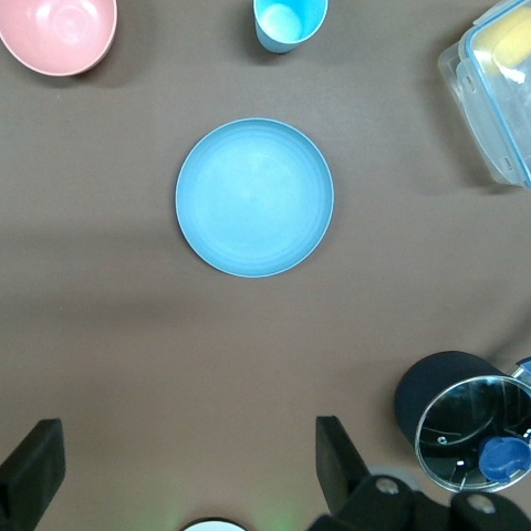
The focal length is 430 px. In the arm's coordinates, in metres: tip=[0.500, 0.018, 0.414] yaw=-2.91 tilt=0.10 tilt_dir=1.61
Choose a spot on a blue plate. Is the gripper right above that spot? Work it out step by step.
Blue plate: at (254, 196)
Going straight down, the gripper lands at: (214, 246)
Offset right in the picture ≈ 0.053 m
Offset up in the picture ≈ 0.065 m
Picture right, in the arm's axes = (cos(yaw), sin(yaw)) = (cos(-2.91), sin(-2.91)) = (-0.973, -0.230)
Picture up, in the arm's axes = (-sin(yaw), cos(yaw)) = (0.230, -0.973)
Move = offset right · picture right + offset up · picture up = 0.053 · (-0.973, -0.230) + 0.065 · (0.230, -0.973) = (-0.037, -0.075) m
New position = tip + move = (0.500, 0.018) + (-0.037, -0.075) = (0.463, -0.057) m
Length of the move = √((-0.037)² + (-0.075)²) = 0.084 m
Lined up (within 0.02 m)? 0.084 ≥ 0.02, so no
